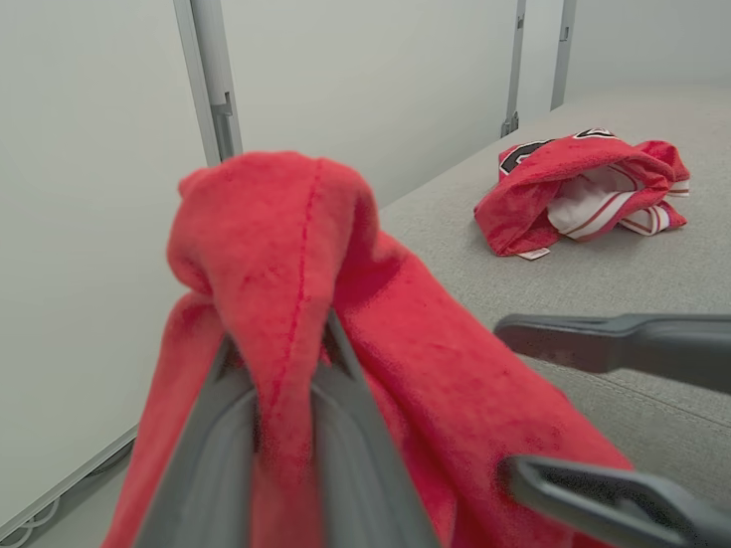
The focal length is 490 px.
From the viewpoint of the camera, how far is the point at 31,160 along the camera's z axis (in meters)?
0.48

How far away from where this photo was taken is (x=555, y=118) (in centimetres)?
93.3

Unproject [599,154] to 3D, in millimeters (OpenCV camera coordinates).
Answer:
(200, -104, 452)

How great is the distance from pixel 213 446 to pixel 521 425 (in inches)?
2.51

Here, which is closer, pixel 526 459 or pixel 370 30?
pixel 526 459

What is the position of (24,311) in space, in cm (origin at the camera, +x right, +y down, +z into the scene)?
(-39.7, 4.4, 51.6)

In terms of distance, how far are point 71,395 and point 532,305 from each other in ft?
1.85

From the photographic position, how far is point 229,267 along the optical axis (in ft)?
0.28

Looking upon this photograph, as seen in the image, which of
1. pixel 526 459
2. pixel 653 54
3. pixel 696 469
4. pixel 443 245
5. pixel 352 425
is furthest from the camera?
pixel 653 54

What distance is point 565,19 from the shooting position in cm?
138.0

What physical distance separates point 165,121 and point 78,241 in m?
0.19

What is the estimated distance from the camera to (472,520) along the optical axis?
0.11 metres

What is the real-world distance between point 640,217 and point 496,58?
3.273 feet

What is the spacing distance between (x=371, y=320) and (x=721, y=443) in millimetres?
359

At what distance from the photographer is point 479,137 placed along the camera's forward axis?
141.8 cm

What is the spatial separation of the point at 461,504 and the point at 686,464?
33.8cm

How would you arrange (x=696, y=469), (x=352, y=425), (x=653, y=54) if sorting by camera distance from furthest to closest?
(x=653, y=54) > (x=696, y=469) > (x=352, y=425)

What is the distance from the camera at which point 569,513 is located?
96mm

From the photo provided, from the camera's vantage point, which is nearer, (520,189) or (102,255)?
(520,189)

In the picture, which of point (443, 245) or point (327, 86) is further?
point (327, 86)

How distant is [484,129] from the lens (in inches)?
56.44

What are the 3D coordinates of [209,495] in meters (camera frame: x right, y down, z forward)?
(-0.020, 0.028, 0.060)

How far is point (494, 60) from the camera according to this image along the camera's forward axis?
1.35 m
